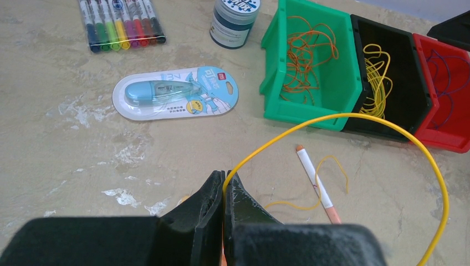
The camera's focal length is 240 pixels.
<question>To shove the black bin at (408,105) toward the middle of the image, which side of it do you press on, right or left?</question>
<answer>right</answer>
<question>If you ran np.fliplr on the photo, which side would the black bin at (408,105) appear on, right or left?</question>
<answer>left</answer>
